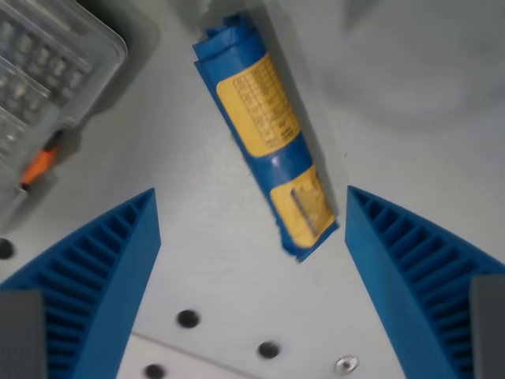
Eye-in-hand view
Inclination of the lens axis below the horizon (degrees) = 65
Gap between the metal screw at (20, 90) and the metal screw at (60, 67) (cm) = 2
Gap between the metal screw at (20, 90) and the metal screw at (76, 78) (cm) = 2
